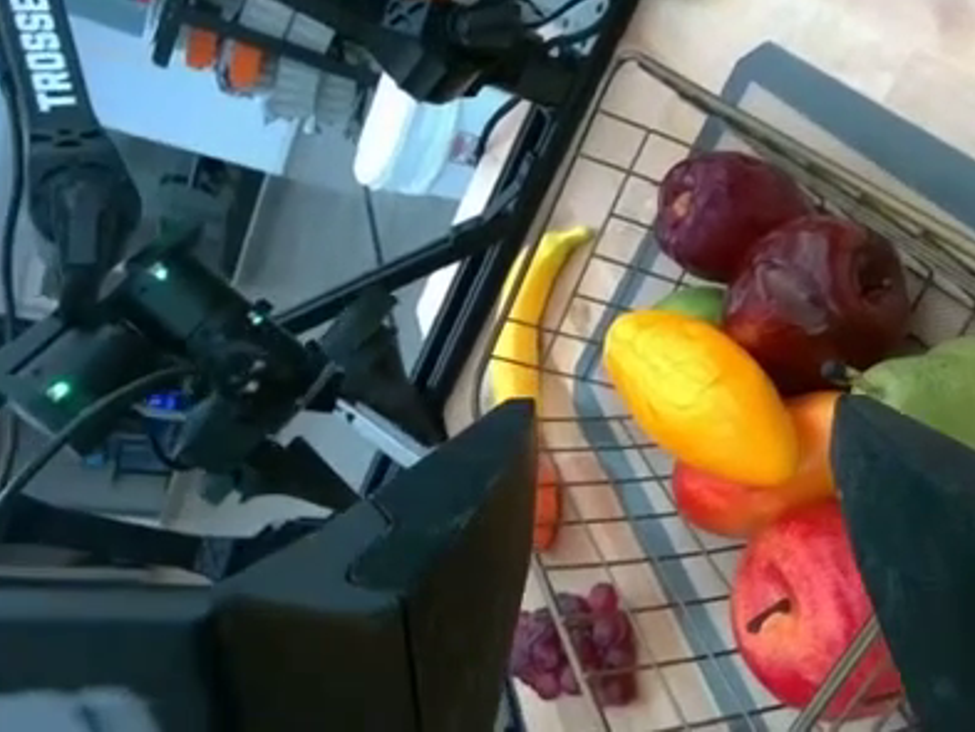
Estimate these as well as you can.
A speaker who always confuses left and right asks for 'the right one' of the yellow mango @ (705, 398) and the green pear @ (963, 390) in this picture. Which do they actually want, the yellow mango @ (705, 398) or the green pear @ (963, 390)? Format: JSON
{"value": "the yellow mango"}
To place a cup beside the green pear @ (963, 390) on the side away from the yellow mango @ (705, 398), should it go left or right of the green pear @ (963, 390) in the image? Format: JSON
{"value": "right"}
